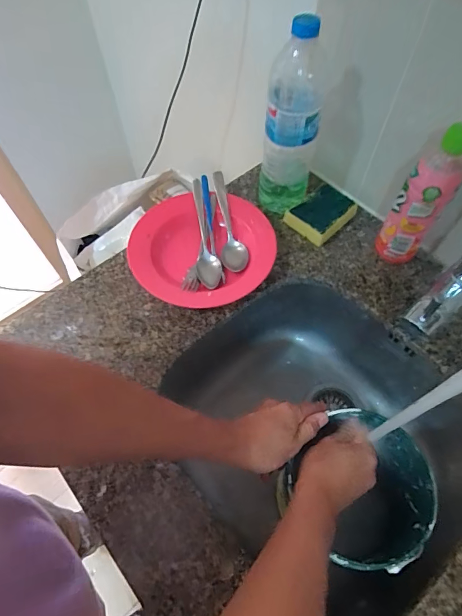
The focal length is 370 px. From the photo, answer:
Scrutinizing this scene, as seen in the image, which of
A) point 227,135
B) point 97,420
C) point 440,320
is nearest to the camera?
point 97,420

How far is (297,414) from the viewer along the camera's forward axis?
459mm

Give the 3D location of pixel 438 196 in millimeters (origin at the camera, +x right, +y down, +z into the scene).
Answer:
(247, -132, 443)

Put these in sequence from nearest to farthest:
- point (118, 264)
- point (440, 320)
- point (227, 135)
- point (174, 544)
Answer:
1. point (174, 544)
2. point (440, 320)
3. point (118, 264)
4. point (227, 135)

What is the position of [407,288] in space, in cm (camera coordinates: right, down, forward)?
(25.9, -2.9, 54.8)

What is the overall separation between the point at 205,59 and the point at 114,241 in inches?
15.57

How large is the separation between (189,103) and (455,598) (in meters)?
0.78

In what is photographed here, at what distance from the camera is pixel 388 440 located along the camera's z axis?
491 millimetres

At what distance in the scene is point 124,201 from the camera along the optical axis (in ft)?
2.65

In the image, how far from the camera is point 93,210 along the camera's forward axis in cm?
78.5

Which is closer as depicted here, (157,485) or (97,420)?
(97,420)

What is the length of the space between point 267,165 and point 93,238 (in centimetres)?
44.4

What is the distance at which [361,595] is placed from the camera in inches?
19.92

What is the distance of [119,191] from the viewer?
2.638ft

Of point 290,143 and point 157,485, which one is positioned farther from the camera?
point 290,143

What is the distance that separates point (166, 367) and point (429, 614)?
1.255 feet

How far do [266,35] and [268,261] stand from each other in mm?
382

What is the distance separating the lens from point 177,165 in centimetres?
81.6

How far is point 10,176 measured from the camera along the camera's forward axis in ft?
3.35

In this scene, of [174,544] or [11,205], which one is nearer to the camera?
[174,544]

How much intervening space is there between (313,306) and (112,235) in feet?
1.51

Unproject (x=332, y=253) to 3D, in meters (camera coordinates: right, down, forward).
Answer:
(0.159, -0.086, 0.585)

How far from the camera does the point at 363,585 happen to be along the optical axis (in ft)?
1.69
